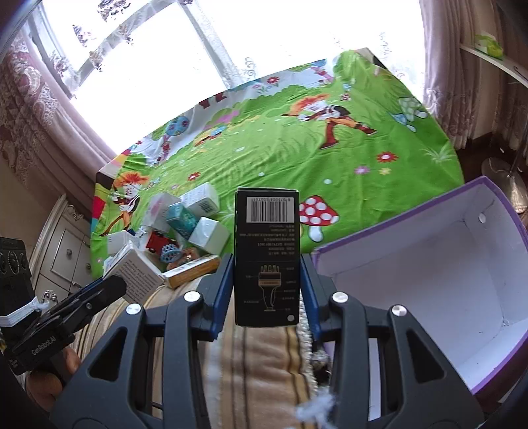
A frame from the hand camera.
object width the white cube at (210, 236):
5.0 centimeters
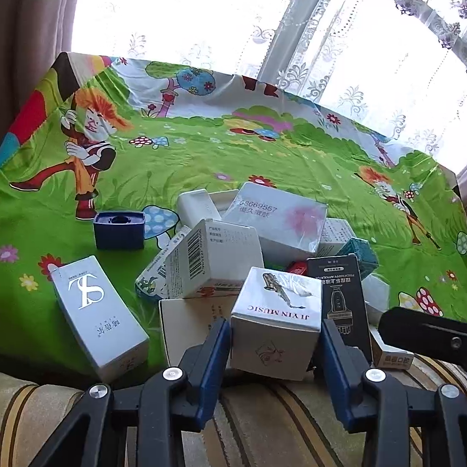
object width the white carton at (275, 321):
3.8 centimeters
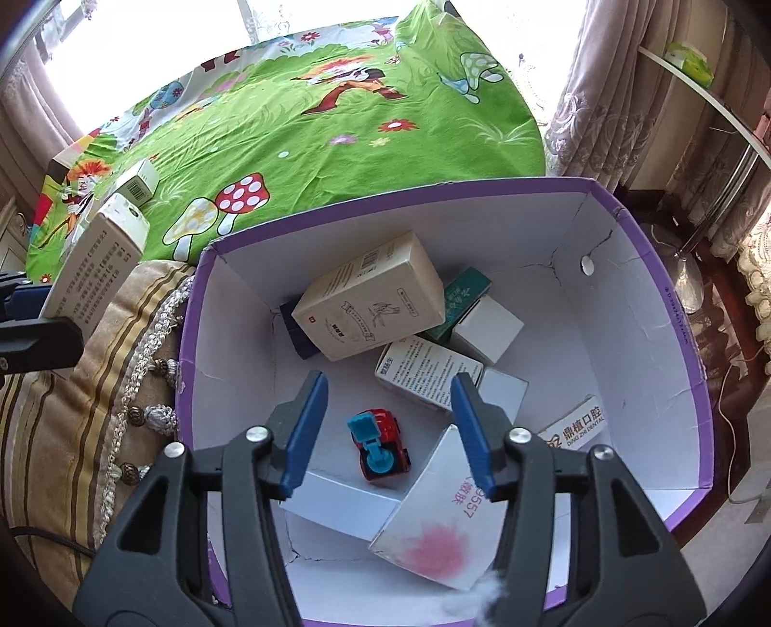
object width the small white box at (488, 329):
4.0 centimeters
